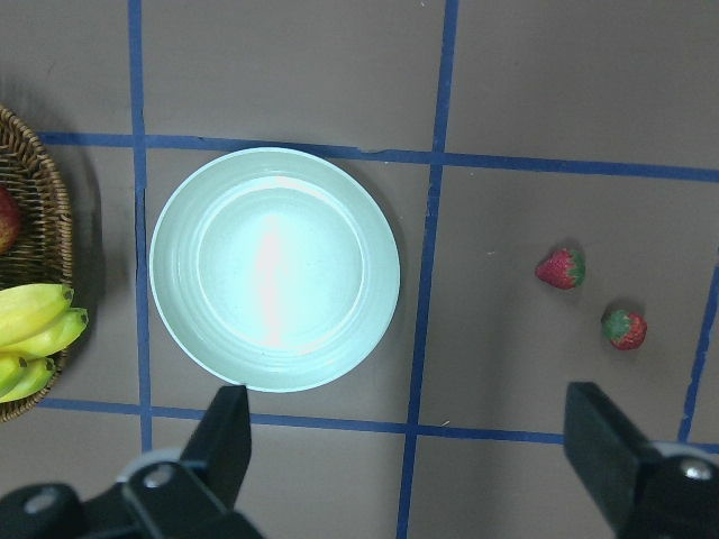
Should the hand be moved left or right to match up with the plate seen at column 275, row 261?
left

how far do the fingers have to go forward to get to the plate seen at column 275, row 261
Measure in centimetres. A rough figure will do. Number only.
27

